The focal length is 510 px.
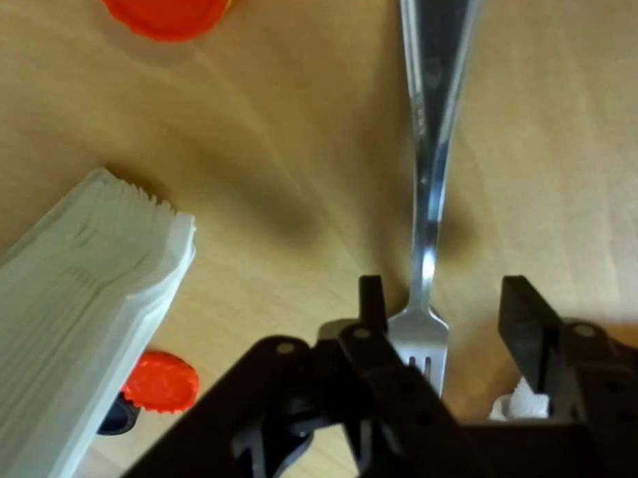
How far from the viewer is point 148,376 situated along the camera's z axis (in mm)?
213

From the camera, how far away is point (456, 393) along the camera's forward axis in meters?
0.207

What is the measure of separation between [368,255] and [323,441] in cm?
10.8

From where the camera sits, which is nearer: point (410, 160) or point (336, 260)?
point (410, 160)

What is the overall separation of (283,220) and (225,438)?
0.089 metres

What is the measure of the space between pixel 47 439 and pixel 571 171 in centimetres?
14.9

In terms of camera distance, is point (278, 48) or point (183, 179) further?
point (183, 179)

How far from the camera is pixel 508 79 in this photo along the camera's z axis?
13.7cm

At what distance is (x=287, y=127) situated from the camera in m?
0.151

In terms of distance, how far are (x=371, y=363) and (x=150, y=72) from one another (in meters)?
0.102

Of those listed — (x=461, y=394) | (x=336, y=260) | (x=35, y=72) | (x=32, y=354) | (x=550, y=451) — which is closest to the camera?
(x=550, y=451)

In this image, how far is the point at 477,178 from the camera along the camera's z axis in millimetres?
154

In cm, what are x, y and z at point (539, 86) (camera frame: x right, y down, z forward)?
(6.1, -4.3, 13.7)

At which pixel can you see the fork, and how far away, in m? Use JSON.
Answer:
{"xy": [429, 165], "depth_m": 0.149}

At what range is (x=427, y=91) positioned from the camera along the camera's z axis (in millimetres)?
137

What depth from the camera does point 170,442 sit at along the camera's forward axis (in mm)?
90

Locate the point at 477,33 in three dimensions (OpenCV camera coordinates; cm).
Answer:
(4.2, -5.4, 13.2)

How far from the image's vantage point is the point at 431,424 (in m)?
0.085
